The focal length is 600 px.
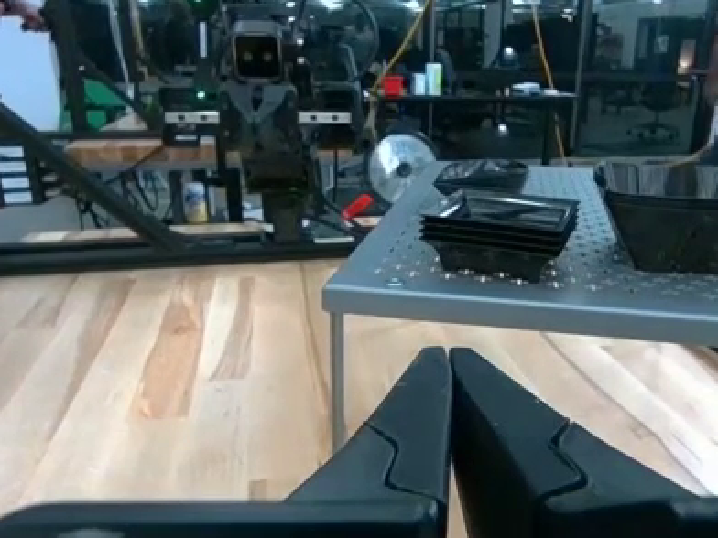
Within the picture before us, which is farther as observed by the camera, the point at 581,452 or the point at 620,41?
the point at 620,41

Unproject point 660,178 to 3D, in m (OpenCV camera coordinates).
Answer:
(0.152, -0.046, 0.288)

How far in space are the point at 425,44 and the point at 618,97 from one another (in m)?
1.217

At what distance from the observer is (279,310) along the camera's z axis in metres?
0.613

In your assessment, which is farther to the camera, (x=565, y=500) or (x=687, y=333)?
(x=687, y=333)

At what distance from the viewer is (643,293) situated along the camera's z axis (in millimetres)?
241

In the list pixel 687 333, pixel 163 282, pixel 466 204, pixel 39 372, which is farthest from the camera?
pixel 163 282

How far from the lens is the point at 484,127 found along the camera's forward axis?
329.8cm

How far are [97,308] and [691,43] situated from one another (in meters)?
3.661

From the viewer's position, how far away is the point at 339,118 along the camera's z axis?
23.40 inches

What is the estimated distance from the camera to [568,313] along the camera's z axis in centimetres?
23.4

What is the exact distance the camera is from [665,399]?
1.419ft

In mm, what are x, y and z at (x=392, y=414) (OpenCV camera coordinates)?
(5, 19, 77)

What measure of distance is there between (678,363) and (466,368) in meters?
0.473

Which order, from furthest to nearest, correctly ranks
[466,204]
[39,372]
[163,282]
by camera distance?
[163,282] > [39,372] > [466,204]

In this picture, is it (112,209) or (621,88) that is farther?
(621,88)

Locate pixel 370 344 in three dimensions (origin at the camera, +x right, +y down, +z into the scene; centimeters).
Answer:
(1.2, 6.9, 53.7)

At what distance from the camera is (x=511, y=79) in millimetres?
3183

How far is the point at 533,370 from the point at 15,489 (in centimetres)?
37.1

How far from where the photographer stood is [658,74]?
3.325m

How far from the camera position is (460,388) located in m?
0.088

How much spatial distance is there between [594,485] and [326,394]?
0.410m

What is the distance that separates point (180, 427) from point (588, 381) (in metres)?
0.312
